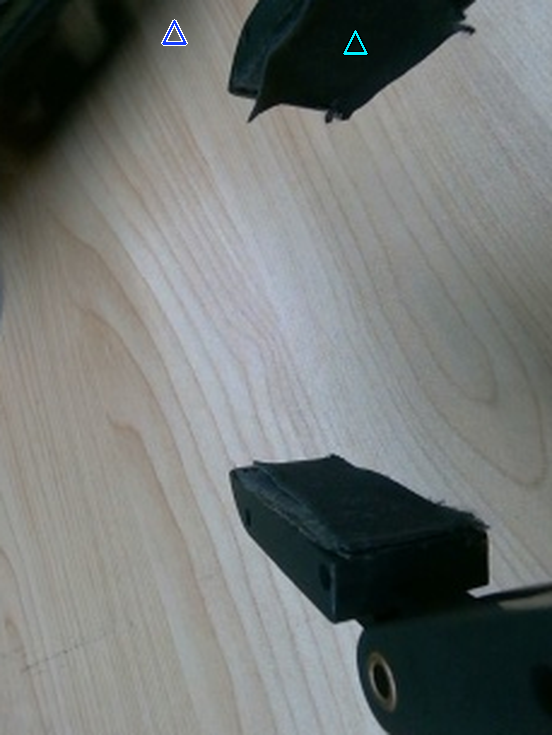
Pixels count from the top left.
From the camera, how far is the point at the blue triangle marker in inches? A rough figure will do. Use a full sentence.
Measured from the camera, the point at the blue triangle marker is 8 inches away.
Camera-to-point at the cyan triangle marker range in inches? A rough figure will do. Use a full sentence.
In this image, the depth of the point at the cyan triangle marker is roughly 3 inches.
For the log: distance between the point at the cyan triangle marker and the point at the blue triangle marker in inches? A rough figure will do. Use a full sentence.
The vector from the point at the cyan triangle marker to the point at the blue triangle marker has a length of 6 inches.
